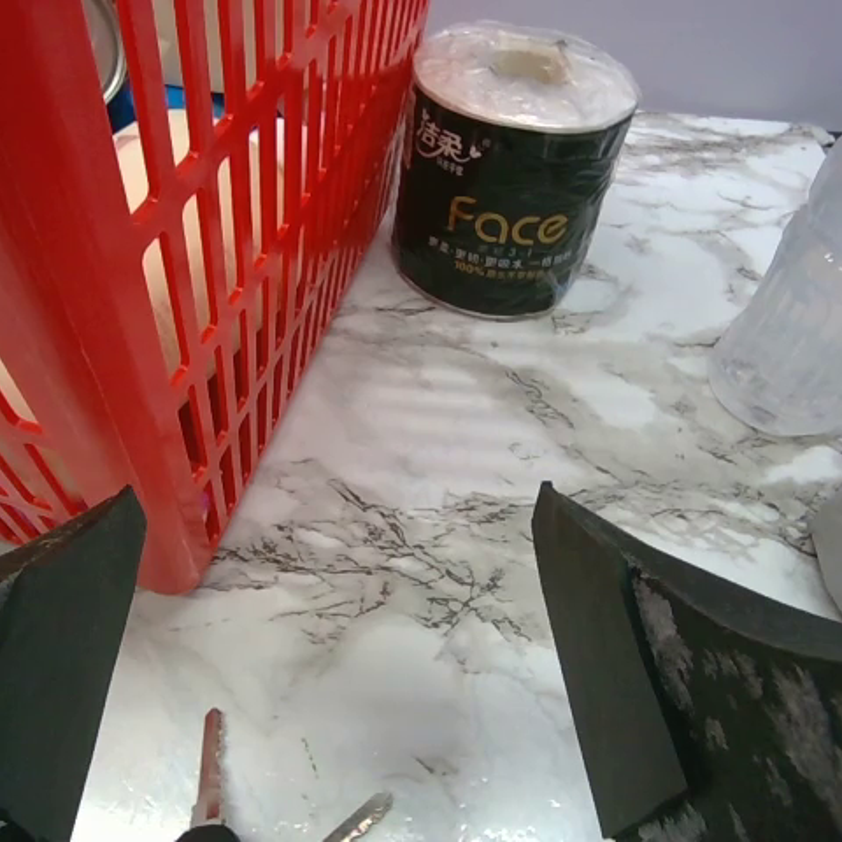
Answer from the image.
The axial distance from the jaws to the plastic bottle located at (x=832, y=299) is 12 cm.
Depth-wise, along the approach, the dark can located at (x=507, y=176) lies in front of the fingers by 18 cm.
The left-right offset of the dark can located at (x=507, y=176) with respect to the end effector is 7 cm right.
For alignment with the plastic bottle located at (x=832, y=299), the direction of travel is right.
